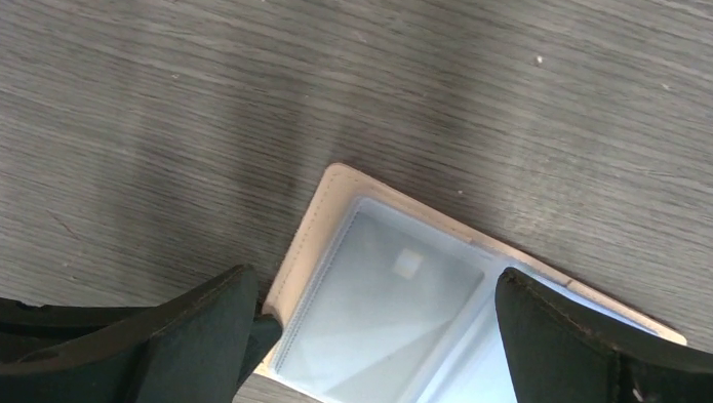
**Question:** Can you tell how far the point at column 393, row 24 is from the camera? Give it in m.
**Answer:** In camera coordinates, the point at column 393, row 24 has a depth of 0.153 m.

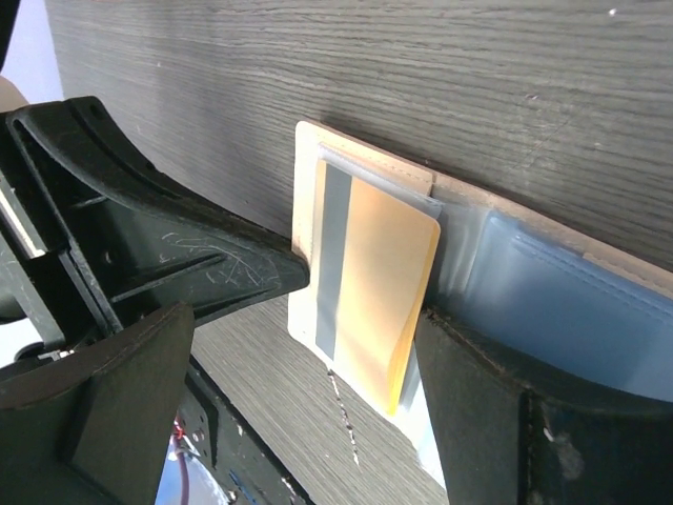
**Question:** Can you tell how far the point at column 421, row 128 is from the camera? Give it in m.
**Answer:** In camera coordinates, the point at column 421, row 128 has a depth of 0.136 m.

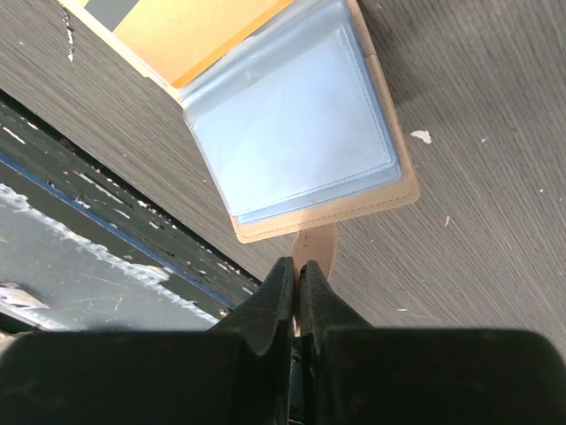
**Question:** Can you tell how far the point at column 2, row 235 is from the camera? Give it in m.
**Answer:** In camera coordinates, the point at column 2, row 235 has a depth of 0.405 m.

